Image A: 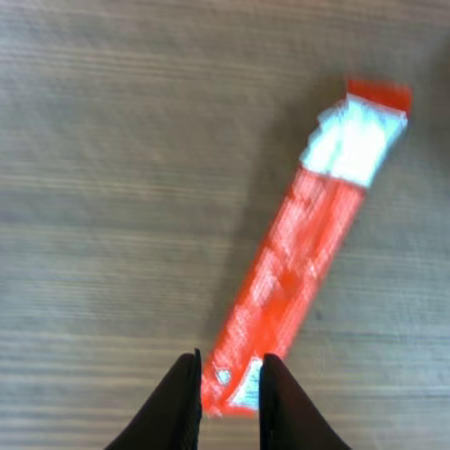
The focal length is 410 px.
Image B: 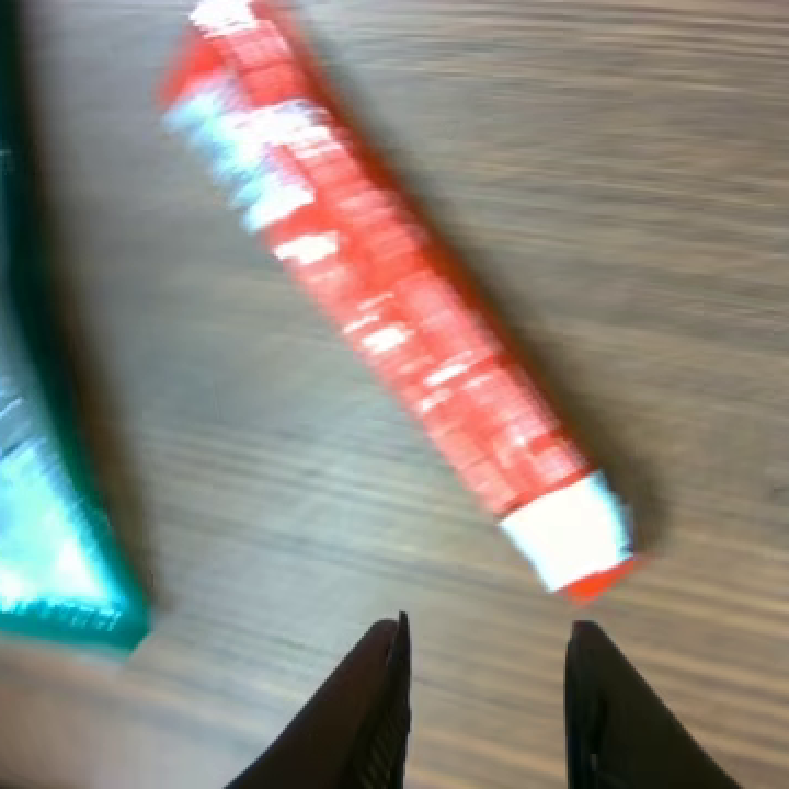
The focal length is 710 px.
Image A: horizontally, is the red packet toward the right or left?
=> right
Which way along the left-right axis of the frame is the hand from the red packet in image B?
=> right
